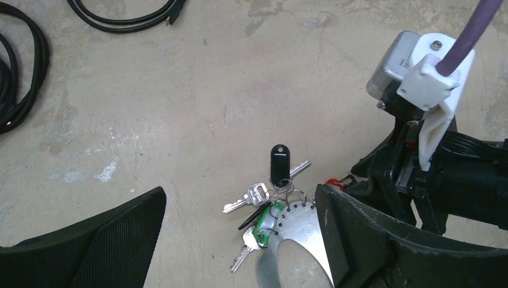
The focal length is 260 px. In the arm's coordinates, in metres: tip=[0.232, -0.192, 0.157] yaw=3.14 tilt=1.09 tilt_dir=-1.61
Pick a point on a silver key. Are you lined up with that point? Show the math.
Silver key: at (253, 198)
Spot straight below the gripper: (239, 200)
Error right in the image ~ 0.015 m
Error up in the image ~ 0.002 m
Image right, in the arm's axes = (cos(yaw), sin(yaw)) = (cos(3.14), sin(3.14)) = (-1.000, 0.002)
Image up, in the arm's axes = (-sin(yaw), cos(yaw)) = (-0.002, -1.000)
Move = error right * image right + error up * image up = 0.015 * (-1.000, 0.002) + 0.002 * (-0.002, -1.000) = (-0.015, -0.002) m
New position = tip + move = (0.232, -0.192) + (-0.015, -0.002) = (0.217, -0.194) m
Length of the move = sqrt((-0.015)**2 + (-0.002)**2) = 0.015 m
Lined up (within 0.02 m)? 0.015 < 0.02, so yes
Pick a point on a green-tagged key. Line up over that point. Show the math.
Green-tagged key: at (267, 222)
Spot straight below the gripper: (239, 200)
Error right in the image ~ 0.030 m
Error up in the image ~ -0.024 m
Image right, in the arm's axes = (cos(yaw), sin(yaw)) = (cos(3.14), sin(3.14)) = (-1.000, 0.002)
Image up, in the arm's axes = (-sin(yaw), cos(yaw)) = (-0.002, -1.000)
Move = error right * image right + error up * image up = 0.030 * (-1.000, 0.002) + (-0.024) * (-0.002, -1.000) = (-0.030, 0.024) m
New position = tip + move = (0.232, -0.192) + (-0.030, 0.024) = (0.202, -0.168) m
Length of the move = sqrt((-0.030)**2 + 0.024**2) = 0.038 m
Lined up already (within 0.02 m)? 0.038 >= 0.02, so no
